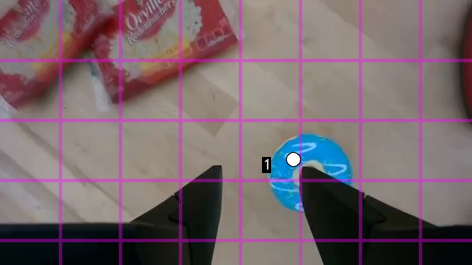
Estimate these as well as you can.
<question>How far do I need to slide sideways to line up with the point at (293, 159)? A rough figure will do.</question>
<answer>Right by 5 centimeters</answer>
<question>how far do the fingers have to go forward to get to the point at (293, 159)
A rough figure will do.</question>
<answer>Approx. 12 centimeters</answer>
